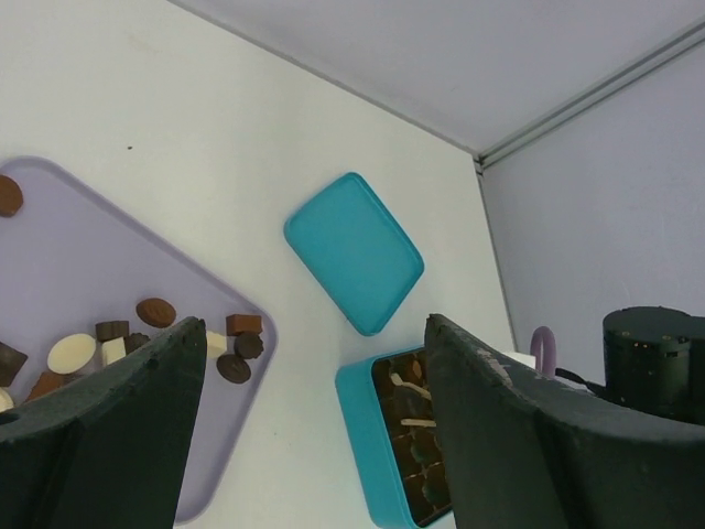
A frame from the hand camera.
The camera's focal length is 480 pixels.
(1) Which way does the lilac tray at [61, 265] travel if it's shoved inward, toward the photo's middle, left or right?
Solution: Right
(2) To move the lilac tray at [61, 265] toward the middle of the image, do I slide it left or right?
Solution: Right
